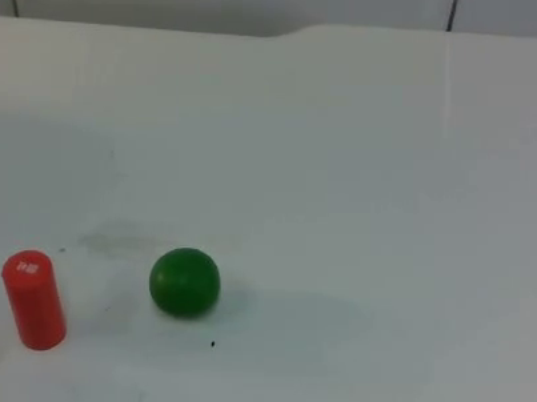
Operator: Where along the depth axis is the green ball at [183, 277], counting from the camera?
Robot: About 18.9in.
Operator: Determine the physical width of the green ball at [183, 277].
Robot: About 1.6in.
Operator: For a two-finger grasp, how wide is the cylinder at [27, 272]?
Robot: About 1.0in.
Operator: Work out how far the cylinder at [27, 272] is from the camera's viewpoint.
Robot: About 17.7in.
